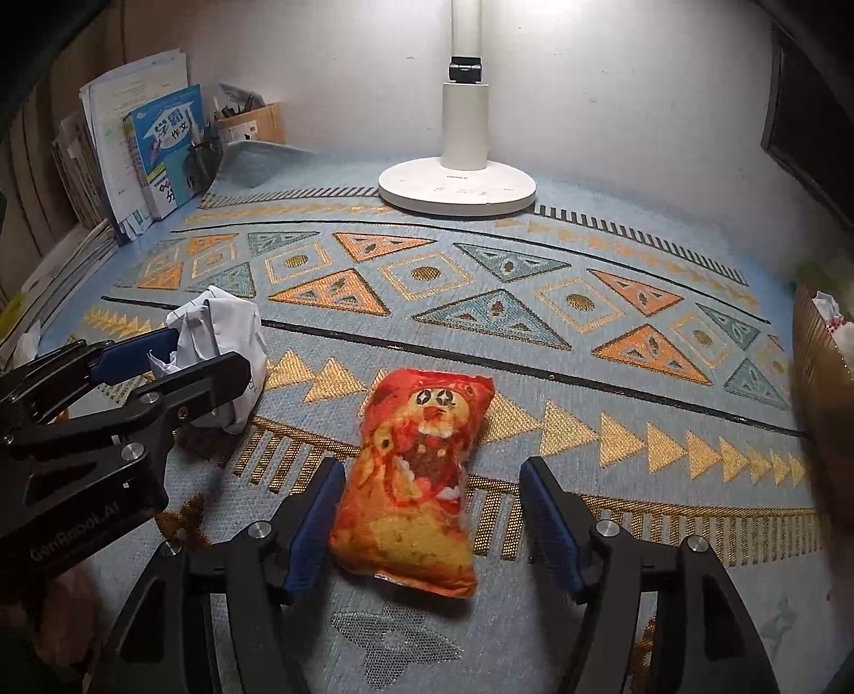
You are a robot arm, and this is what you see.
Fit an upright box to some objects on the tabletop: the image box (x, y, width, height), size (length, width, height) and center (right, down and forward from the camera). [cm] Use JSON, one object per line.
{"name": "red snack packet", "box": [330, 369, 164, 228], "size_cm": [7.6, 4.5, 2.6], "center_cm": [-0.3, 4.4, 10.6]}

